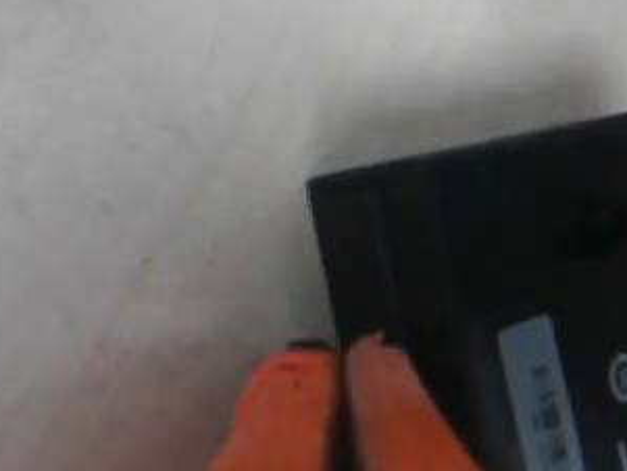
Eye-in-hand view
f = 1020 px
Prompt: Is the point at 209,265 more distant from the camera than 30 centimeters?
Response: No

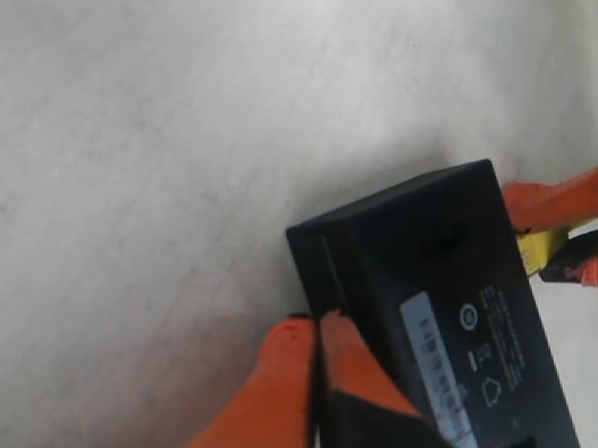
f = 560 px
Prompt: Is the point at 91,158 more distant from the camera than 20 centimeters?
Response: No

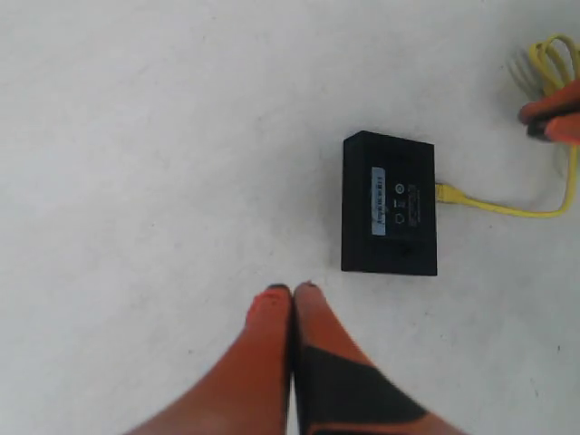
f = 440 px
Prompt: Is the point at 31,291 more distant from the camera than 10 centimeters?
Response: Yes

